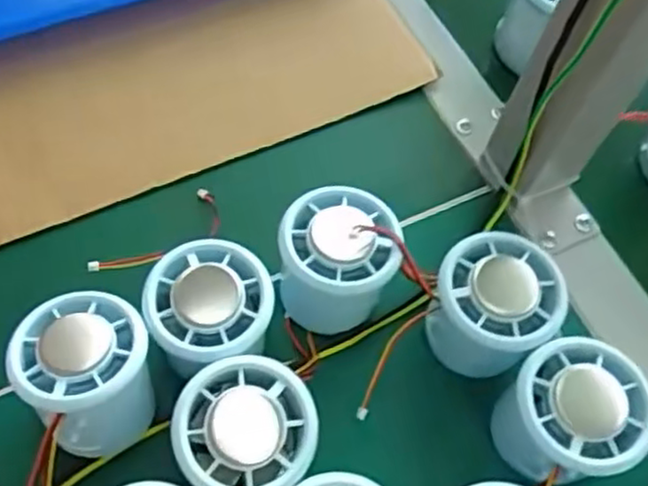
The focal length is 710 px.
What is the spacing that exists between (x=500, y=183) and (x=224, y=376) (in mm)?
198

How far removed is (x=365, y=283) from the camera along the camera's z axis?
1.047ft

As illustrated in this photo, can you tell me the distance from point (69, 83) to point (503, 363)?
0.977ft

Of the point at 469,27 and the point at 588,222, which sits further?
the point at 469,27

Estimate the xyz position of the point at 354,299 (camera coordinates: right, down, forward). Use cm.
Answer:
(1.5, 2.8, 36.0)

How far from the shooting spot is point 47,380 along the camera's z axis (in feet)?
0.941

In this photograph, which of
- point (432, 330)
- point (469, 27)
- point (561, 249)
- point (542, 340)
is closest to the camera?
point (542, 340)

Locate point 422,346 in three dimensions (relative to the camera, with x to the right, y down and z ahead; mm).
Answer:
(51, 54, 374)

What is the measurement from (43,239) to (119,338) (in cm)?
10.9

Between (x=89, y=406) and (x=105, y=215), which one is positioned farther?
(x=105, y=215)

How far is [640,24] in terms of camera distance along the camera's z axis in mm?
286

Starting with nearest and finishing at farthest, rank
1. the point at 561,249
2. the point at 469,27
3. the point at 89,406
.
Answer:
the point at 89,406, the point at 561,249, the point at 469,27

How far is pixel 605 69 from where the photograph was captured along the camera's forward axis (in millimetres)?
308

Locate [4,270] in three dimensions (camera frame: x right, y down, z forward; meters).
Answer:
(-0.173, 0.015, 0.378)

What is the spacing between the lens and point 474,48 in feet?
1.566

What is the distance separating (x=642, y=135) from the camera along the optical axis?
1.406 ft

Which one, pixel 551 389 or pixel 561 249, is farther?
pixel 561 249

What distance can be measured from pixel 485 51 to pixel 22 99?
0.294 meters

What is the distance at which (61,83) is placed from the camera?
1.405 ft

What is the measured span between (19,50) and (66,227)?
125mm

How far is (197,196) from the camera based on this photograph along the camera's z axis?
0.396 m

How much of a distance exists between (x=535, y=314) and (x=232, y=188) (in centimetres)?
18.1

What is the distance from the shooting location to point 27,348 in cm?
29.7
